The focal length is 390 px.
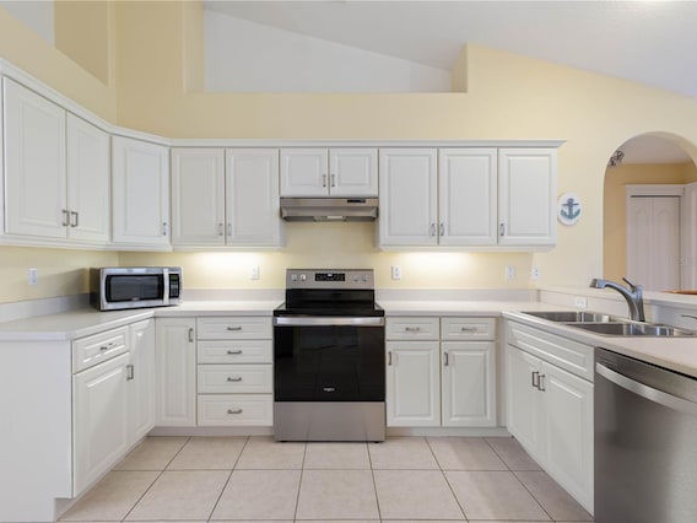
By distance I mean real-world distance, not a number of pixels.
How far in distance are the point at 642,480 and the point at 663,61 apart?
3071 millimetres

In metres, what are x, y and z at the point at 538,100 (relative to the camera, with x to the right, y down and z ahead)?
(1.59, -1.36, 3.35)

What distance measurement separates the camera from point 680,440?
1.29m

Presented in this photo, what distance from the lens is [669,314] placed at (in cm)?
205

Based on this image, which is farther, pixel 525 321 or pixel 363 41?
pixel 363 41

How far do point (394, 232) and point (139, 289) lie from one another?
1925 millimetres

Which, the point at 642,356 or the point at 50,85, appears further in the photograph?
the point at 50,85

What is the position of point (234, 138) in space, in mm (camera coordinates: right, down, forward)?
(-960, -1039, 3231)

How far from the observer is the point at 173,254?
127 inches

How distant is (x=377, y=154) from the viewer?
9.84 ft

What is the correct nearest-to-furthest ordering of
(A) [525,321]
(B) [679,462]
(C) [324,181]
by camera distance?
(B) [679,462] < (A) [525,321] < (C) [324,181]

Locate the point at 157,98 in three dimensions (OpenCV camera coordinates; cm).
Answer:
(-162, -138, 321)

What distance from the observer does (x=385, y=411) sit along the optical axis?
2.73 meters

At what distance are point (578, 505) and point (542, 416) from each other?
0.44 m

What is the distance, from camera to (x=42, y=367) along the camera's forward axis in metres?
1.82

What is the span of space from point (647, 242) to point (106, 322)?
647cm

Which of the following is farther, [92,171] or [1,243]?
[92,171]

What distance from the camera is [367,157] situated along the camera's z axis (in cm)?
299

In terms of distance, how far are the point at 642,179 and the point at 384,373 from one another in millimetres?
5186

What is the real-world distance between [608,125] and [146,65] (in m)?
3.91

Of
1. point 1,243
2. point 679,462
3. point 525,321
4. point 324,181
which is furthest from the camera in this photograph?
point 324,181

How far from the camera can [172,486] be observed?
7.05ft

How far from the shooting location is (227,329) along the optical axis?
107 inches
